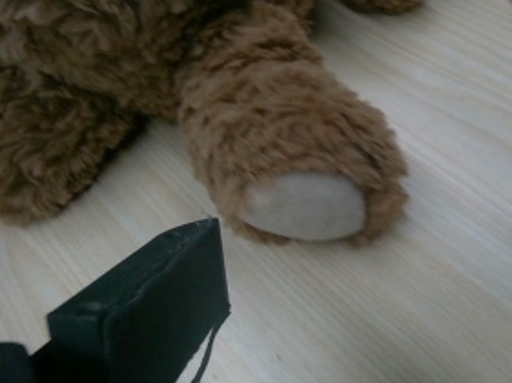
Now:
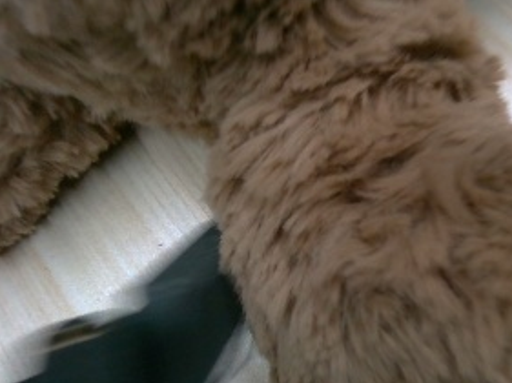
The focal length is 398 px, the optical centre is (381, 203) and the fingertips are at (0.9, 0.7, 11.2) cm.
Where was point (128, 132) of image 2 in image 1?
[140, 125]
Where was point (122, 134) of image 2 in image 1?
[137, 125]
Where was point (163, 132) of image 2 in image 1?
[160, 126]
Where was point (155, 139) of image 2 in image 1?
[160, 131]
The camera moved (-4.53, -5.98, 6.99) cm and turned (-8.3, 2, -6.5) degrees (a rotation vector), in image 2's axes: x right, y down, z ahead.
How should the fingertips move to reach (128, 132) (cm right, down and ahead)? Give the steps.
In image 1: (140, 125)
Lens distortion: small
Without the rotation = (140, 125) rotated by (8.3, -2, 6.5) degrees = (123, 30)
Parallax in y = 30 - 132 = -102 px
Pixels from centre = 30 - 203 = -173 px
Depth = (focal length * move down - pixels from centre * move ahead) / parallax = (398 * (-5.98) - (-173) * 6.99) / (-102) = (-2380.04 - (-1209.27)) / (-102) = -1170.77 / (-102) = 11.5 cm
Right of the camera = (x - centre x) * depth / focal length = (128 - 381) * 11.5 / 398 = -7.3 cm
Down from the camera = (y - centre y) * depth / focal length = (132 - 203) * 11.5 / 398 = -2.1 cm
Offset = (right, down, depth) - fingertips = (-7.3, -2.1, 11.5) - (0.9, 0.7, 11.2) = (-8.2, -2.8, 0.3) cm
Is that point where the fingertips would close? no
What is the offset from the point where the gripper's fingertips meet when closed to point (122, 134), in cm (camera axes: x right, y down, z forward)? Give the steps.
In image 1: (137, 125)
Lens distortion: small
Without the rotation = (137, 125) rotated by (8.3, -2, 6.5) degrees = (120, 30)
Parallax in y = 30 - 134 = -104 px
Pixels from centre = 30 - 203 = -173 px
Depth = (focal length * move down - pixels from centre * move ahead) / parallax = (398 * (-5.98) - (-173) * 6.99) / (-104) = (-2380.04 - (-1209.27)) / (-104) = -1170.77 / (-104) = 11.3 cm
Right of the camera = (x - centre x) * depth / focal length = (122 - 381) * 11.3 / 398 = -7.4 cm
Down from the camera = (y - centre y) * depth / focal length = (134 - 203) * 11.3 / 398 = -2.0 cm
Offset = (right, down, depth) - fingertips = (-7.4, -2.0, 11.3) - (0.9, 0.7, 11.2) = (-8.3, -2.7, 0.1) cm
Is that point where the fingertips would close? no
